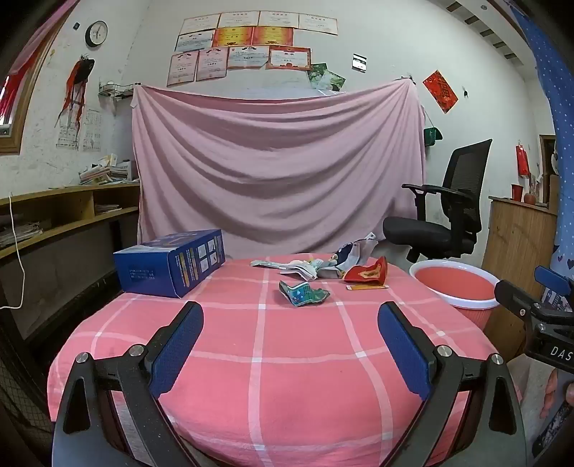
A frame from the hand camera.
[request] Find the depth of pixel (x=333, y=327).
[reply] approx. 24.4 cm
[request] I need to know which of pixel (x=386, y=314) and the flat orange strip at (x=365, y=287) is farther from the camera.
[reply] the flat orange strip at (x=365, y=287)
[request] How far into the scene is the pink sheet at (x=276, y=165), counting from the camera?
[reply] approx. 115.8 cm
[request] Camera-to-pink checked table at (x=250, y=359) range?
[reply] approx. 19.3 cm
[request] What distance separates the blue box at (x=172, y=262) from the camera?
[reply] approx. 28.6 cm
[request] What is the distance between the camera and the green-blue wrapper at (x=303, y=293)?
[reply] approx. 30.8 cm
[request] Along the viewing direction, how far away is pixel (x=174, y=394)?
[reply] approx. 13.8 cm
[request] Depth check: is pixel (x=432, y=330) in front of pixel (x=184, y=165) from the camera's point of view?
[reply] yes
